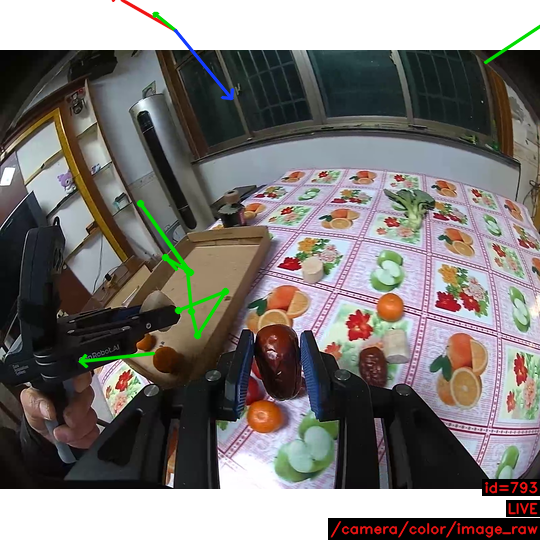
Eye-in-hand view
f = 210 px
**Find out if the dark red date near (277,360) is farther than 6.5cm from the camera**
yes

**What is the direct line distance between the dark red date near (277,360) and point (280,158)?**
162cm

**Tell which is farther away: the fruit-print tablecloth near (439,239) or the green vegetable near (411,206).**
the green vegetable

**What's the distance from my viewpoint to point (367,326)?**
22cm

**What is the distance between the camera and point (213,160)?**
171cm

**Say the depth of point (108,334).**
10cm

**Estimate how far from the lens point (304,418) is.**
17cm

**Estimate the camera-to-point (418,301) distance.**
22cm

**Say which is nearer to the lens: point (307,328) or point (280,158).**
point (307,328)

